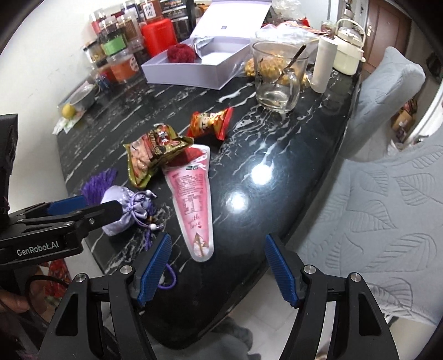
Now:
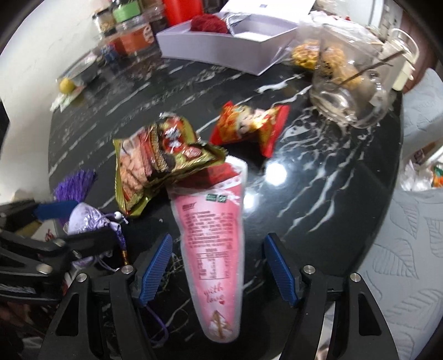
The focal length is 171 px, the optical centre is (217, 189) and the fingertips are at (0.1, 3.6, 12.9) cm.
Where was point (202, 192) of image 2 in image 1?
[183, 166]
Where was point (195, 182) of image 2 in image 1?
[179, 162]
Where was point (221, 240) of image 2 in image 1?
[196, 189]
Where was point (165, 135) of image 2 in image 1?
[158, 135]
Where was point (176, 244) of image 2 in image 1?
[170, 200]
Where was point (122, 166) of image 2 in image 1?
[133, 157]
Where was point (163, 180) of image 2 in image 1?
[159, 160]
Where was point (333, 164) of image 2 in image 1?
[273, 139]
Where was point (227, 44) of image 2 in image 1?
[194, 69]
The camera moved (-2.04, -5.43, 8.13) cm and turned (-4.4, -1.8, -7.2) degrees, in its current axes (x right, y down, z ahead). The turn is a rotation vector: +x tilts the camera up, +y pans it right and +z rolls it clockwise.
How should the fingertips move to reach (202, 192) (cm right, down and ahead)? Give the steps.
Same point in image 1: (183, 166)
Lens distortion: small
Corrected for the turn = (183, 166) rotated by (4.4, 1.8, 7.2) degrees = (192, 149)
Disparity in y = 149 - 192 = -43 px
Pixels from centre = 149 - 189 = -40 px
Depth = (focal length * move down - pixels from centre * move ahead) / disparity = (171 * (-5.43) - (-40) * 8.13) / (-43) = (-928.53 - (-325.2)) / (-43) = -603.33 / (-43) = 14.0 cm
Right of the camera = (x - centre x) * depth / focal length = (202 - 217) * 14.0 / 171 = -1.2 cm
Down from the camera = (y - centre y) * depth / focal length = (192 - 189) * 14.0 / 171 = 0.2 cm
Offset = (right, down, depth) - fingertips = (-1.2, 0.2, 14.0) - (0.1, 3.6, 12.9) = (-1.3, -3.4, 1.1) cm
Between the fingers? no
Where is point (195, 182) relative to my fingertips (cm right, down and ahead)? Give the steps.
Same point in image 1: (179, 162)
Lens distortion: small
Corrected for the turn = (179, 162) rotated by (4.4, 1.8, 7.2) degrees = (189, 144)
Disparity in y = 144 - 182 = -38 px
Pixels from centre = 144 - 189 = -45 px
Depth = (focal length * move down - pixels from centre * move ahead) / disparity = (171 * (-5.43) - (-45) * 8.13) / (-38) = (-928.53 - (-365.85)) / (-38) = -562.68 / (-38) = 14.8 cm
Right of the camera = (x - centre x) * depth / focal length = (195 - 217) * 14.8 / 171 = -1.9 cm
Down from the camera = (y - centre y) * depth / focal length = (182 - 189) * 14.8 / 171 = -0.6 cm
Offset = (right, down, depth) - fingertips = (-1.9, -0.6, 14.8) - (0.1, 3.6, 12.9) = (-2.0, -4.2, 1.9) cm
Between the fingers? no
